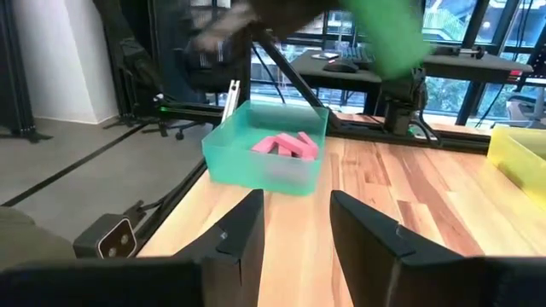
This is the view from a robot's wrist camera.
the teal tray at (270,171) offset from gripper (L/R): left: 0.024 m
fingertip distance (the pink block at (268,144)): 0.436 m
fingers to the teal tray at (270,171) forward along the gripper's pointing direction: 0.282 m
